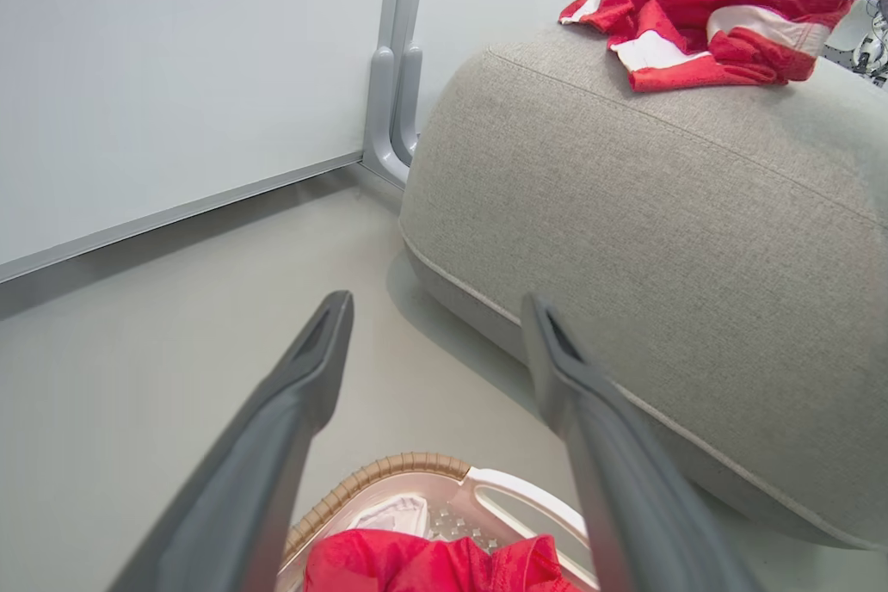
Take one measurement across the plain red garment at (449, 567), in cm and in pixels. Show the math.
True size ≈ 13.3 cm
Edge pixels: (306, 567), (559, 567)
Apparent size = 559 - 306 = 253 px
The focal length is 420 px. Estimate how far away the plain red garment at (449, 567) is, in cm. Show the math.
Depth = focal length × true size / apparent size = 420 × 13.3 / 253 = 22.1 cm
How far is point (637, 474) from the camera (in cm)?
6.2
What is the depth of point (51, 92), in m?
0.339
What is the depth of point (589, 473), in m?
0.069
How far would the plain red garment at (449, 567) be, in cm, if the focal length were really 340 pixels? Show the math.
Depth = focal length × true size / apparent size = 340 × 13.3 / 253 = 17.9 cm
